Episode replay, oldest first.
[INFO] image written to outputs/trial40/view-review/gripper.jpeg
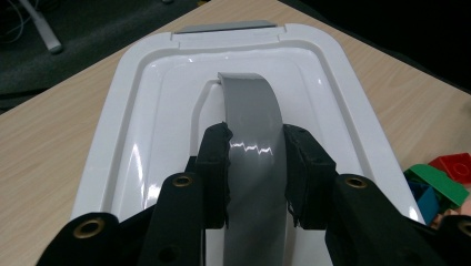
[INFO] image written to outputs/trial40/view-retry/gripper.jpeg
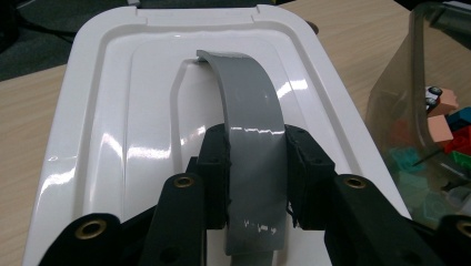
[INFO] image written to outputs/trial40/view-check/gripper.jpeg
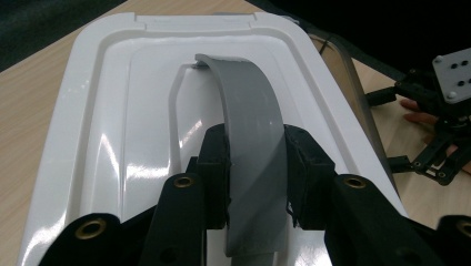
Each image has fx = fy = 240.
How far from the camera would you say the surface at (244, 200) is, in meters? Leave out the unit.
0.090
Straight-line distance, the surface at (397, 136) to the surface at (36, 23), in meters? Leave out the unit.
1.678
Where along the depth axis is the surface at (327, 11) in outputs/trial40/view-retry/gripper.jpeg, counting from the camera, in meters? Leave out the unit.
0.496
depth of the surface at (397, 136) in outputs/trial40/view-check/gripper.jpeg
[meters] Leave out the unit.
0.326
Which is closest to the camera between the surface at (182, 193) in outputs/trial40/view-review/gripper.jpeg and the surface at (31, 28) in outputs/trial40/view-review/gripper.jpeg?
surface at (182, 193) in outputs/trial40/view-review/gripper.jpeg
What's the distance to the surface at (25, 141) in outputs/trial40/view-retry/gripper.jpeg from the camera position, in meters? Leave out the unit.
0.293
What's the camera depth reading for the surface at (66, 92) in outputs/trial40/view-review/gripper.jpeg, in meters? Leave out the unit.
0.349
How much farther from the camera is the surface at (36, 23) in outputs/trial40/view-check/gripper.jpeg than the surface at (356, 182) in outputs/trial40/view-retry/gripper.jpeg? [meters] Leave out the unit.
1.186
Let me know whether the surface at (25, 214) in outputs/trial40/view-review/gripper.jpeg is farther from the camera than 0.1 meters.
Yes.
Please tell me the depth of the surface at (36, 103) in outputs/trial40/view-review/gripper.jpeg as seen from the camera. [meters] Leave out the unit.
0.341
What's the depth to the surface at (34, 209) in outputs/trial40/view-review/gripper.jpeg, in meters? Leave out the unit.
0.257
